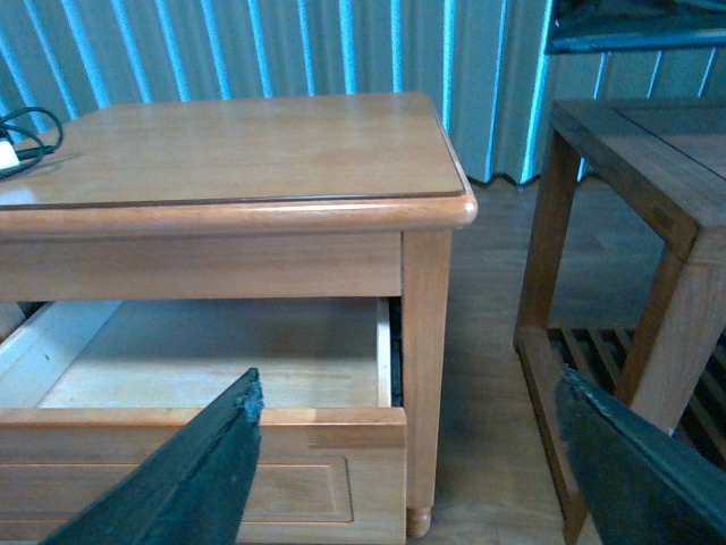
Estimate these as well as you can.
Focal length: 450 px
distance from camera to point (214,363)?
Roughly 472 millimeters.

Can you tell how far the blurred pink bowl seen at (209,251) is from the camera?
I don't see any blurred pink bowl in this image.

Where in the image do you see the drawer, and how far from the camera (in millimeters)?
(304,477), 303 millimeters

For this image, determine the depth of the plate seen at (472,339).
I don't see a plate.

